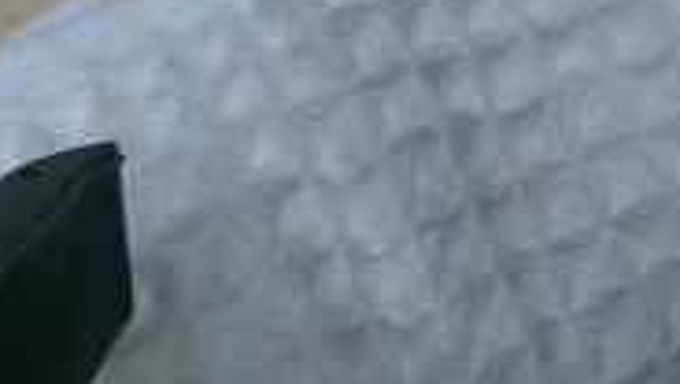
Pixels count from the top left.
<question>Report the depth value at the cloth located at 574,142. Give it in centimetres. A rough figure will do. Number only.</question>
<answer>13</answer>
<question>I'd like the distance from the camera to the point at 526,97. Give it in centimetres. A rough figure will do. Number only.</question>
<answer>14</answer>
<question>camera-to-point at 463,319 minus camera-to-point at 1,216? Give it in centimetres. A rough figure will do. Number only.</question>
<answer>5</answer>
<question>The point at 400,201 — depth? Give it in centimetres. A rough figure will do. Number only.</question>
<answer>14</answer>
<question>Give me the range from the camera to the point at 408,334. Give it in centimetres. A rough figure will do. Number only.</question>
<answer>13</answer>
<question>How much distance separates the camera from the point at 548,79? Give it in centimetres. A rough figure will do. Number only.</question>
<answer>14</answer>
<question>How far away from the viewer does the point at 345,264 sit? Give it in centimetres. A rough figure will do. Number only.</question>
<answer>14</answer>
